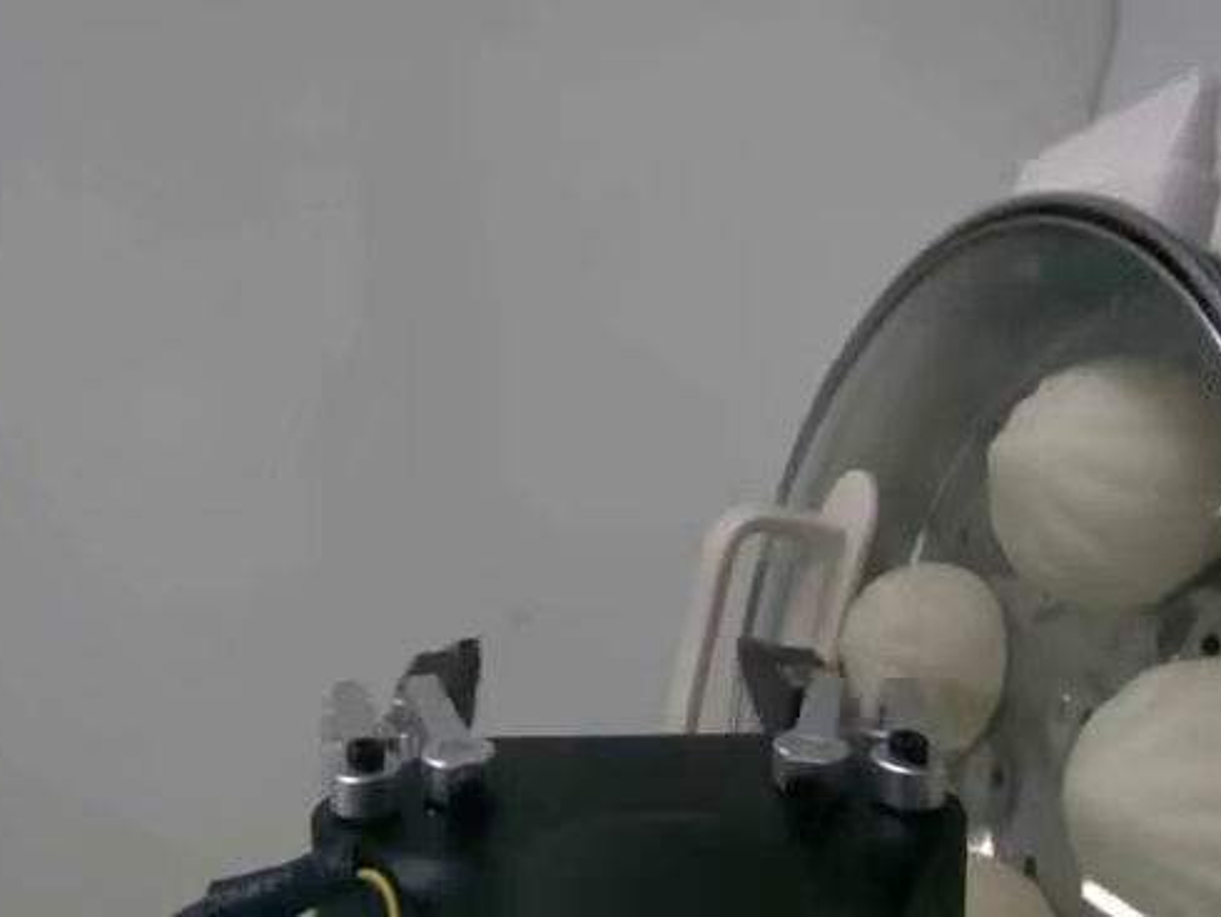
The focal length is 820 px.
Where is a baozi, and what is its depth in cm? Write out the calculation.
Location: (1117, 447)
Opposite edges: (1115, 360), (1115, 609)
Apparent span = 609 - 360 = 249 px
True span: about 7.5 cm
Depth = focal length * true span / apparent span = 820 * 7.5 / 249 = 24.7 cm
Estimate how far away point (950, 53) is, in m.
0.557
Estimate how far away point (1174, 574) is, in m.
0.232
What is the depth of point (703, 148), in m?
0.554
